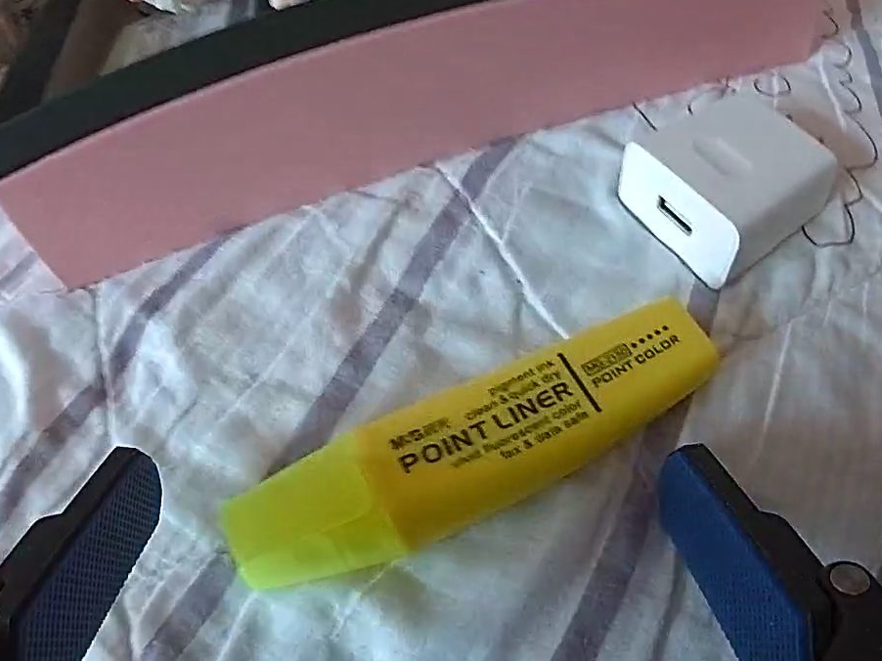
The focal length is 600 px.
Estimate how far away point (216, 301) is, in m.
0.147
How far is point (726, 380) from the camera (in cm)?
11.3
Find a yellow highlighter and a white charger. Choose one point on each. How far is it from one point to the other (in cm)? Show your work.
Yellow highlighter: at (415, 474), depth ≈ 9.8 cm
White charger: at (729, 179), depth ≈ 12.4 cm
Gap across the image ≈ 9.2 cm
Depth gap = 12.4 − 9.8 = 2.6 cm
Distance = √(gap across the image² + depth gap²) = √(9.2² + 2.6²) = 9.6 cm
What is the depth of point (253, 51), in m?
0.131
